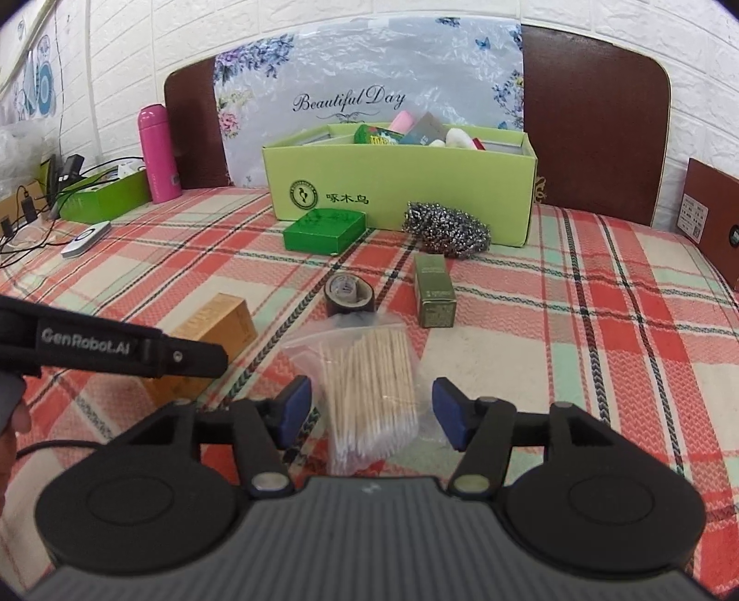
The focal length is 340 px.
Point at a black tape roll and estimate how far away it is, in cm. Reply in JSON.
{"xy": [349, 294], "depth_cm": 22.0}
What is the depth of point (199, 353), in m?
0.138
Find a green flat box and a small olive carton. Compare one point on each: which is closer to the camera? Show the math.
Green flat box: pixel (324, 230), depth ≈ 30.4 cm
Small olive carton: pixel (434, 291), depth ≈ 21.5 cm
Depths: 21.5 < 30.4
Closer: small olive carton
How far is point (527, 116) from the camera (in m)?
0.355
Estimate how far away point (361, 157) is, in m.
0.302
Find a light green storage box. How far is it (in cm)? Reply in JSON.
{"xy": [397, 185], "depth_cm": 30.6}
